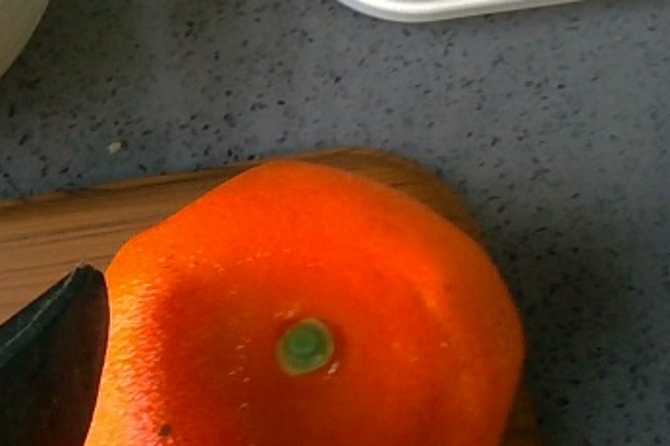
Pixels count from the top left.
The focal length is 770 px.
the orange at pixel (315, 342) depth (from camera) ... 10.6 cm
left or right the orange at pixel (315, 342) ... left
